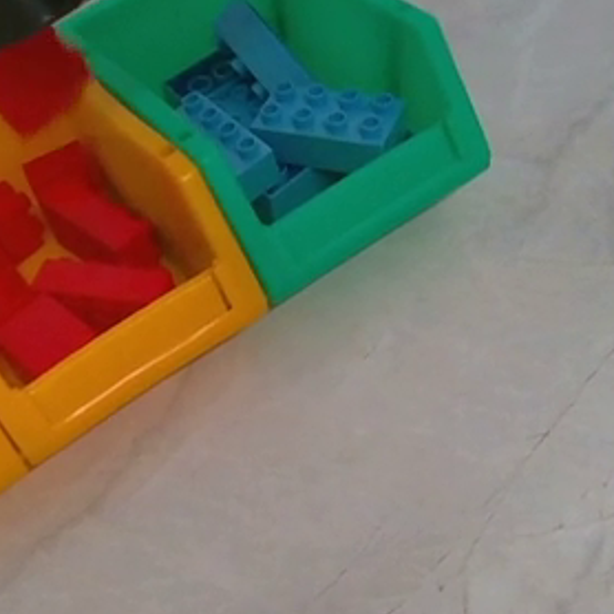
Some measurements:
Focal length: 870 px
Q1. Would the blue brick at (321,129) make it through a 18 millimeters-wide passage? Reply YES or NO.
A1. NO

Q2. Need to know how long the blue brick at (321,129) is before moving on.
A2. 65 millimeters

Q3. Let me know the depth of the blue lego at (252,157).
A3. 389 millimeters

